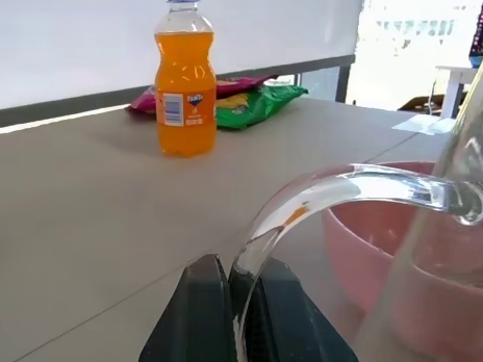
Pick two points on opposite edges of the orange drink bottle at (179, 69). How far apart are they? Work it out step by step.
True span ≈ 5.5 cm
Edge pixels: (158, 69), (212, 69)
Apparent span = 212 - 158 = 54 px
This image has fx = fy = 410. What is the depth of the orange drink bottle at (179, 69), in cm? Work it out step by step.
Depth = focal length * true span / apparent span = 410 * 5.5 / 54 = 41.8 cm
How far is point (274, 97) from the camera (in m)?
0.601
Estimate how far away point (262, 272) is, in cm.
7.9
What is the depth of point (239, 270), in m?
0.081
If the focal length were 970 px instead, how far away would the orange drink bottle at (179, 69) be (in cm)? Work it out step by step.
Depth = focal length * true span / apparent span = 970 * 5.5 / 54 = 98.8 cm
